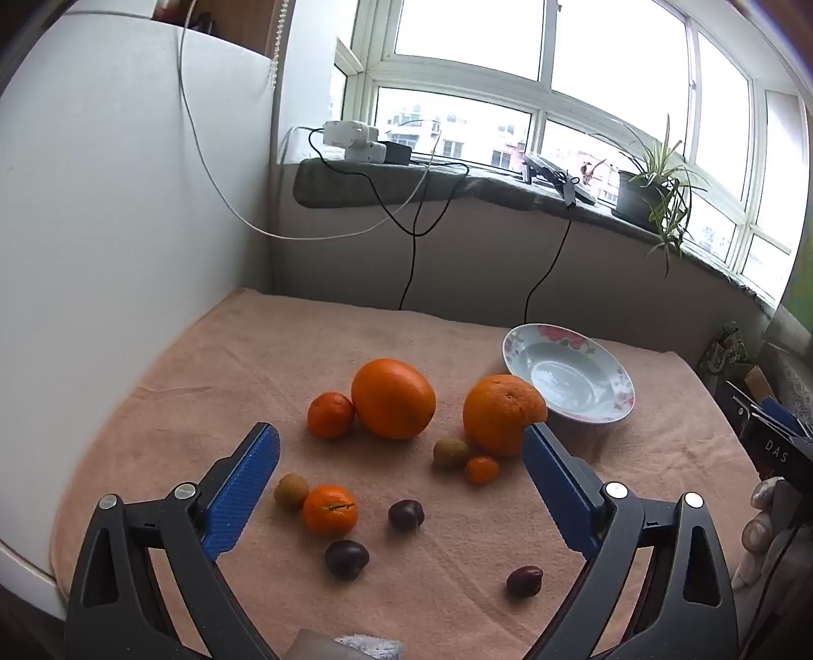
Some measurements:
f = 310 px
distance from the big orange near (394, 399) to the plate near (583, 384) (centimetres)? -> My estimate is 25.9cm.
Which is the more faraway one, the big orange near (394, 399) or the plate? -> Farther: the plate
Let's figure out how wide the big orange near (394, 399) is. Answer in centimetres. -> Somewhere near 7.2cm.
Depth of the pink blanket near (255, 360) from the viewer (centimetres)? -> Its depth is about 32.4cm.
